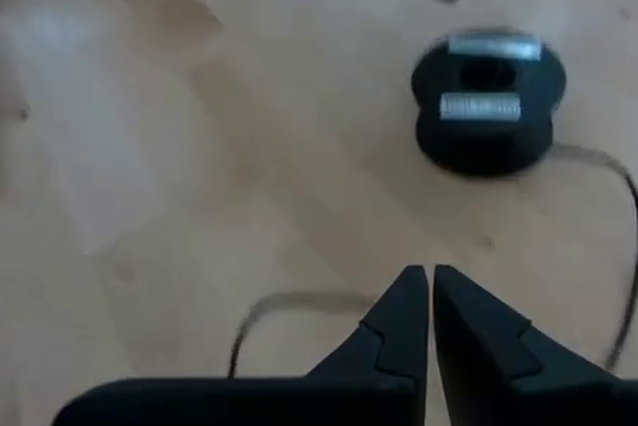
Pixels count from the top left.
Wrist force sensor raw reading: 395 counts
[request] Please work out how wide the object near (487, 96) is. Answer in metres.
[reply] 0.061 metres
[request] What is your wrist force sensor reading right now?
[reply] My wrist force sensor reads 395 counts.
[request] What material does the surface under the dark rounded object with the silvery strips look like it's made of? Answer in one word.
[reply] Wood
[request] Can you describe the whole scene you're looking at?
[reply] I see a pale wooden surface, a bit blurry, with my dark gripper fingers coming in from the bottom edge. Towards the upper right is a dark, rounded object with two shiny silvery strips on it, and dark cord-like strands curve across the surface.
[request] What distance is the object near (487, 96) from the camera at? Answer in metres.
[reply] 0.196 metres
